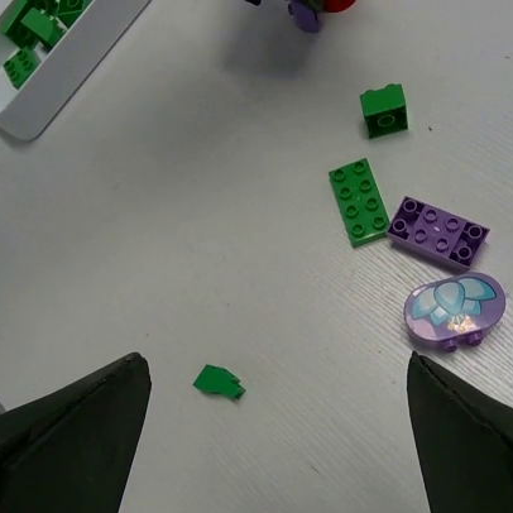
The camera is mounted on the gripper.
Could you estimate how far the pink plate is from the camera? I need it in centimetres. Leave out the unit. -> no pink plate in this image
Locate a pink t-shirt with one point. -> no pink t-shirt in view
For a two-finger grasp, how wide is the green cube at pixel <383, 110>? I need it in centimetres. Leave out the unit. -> 3.2
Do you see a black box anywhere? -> no
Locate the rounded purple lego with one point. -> <455, 308>
